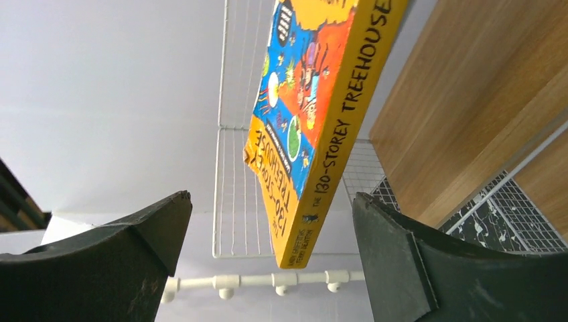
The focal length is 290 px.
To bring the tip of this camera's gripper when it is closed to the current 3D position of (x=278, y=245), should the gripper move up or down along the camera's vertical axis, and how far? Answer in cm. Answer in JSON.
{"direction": "down", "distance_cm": 4.1}

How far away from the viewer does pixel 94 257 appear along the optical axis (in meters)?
0.07

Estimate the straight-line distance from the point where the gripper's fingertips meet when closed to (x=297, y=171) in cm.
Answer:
2.9

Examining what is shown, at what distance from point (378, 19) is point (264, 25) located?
0.782 ft

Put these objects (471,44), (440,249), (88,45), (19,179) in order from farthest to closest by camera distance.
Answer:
(19,179) > (88,45) > (471,44) > (440,249)

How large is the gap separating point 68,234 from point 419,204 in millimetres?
928

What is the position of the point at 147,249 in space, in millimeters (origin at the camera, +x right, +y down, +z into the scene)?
(-49, 30, 102)

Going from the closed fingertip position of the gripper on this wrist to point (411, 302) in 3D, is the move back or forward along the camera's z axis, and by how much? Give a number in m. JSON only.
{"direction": "back", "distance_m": 0.066}

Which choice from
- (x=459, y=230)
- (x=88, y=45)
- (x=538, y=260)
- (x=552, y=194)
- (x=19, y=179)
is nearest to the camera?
(x=538, y=260)

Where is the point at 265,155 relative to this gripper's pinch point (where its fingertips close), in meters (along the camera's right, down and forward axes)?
(-0.008, -0.024, 0.099)

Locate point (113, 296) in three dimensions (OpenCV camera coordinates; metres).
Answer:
(-0.049, 0.038, 0.082)

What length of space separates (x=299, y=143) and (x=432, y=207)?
0.22 m

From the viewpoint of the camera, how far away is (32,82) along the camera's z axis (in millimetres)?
535

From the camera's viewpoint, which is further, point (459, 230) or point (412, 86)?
point (459, 230)

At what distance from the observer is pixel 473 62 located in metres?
0.27

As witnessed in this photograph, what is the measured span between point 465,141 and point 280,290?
0.63 metres

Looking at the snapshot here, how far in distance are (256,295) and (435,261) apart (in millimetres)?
825

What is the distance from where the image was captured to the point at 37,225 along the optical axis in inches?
106.09

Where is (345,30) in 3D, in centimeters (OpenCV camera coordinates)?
(2.5, -5.3, 11.6)

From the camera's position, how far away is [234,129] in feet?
1.37

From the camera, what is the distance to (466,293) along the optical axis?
0.06 m

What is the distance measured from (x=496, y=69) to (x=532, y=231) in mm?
339

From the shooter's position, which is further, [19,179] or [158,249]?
[19,179]

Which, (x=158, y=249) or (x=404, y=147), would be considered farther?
(x=404, y=147)

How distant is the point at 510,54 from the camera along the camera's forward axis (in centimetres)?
23.5

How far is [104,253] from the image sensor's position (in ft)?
0.26

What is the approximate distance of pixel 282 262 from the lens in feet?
0.66
